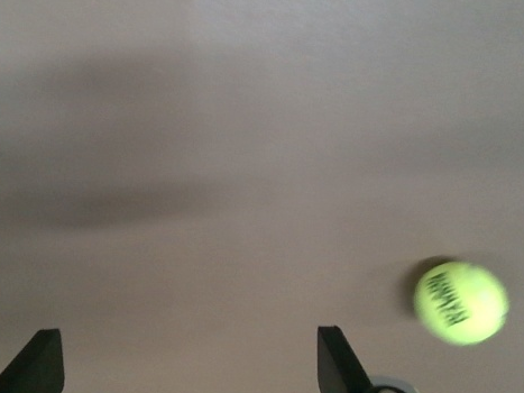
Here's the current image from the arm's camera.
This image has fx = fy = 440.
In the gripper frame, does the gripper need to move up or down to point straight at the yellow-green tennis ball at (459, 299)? down
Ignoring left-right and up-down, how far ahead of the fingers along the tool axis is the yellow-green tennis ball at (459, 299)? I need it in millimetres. 190
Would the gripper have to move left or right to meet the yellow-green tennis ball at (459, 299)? right
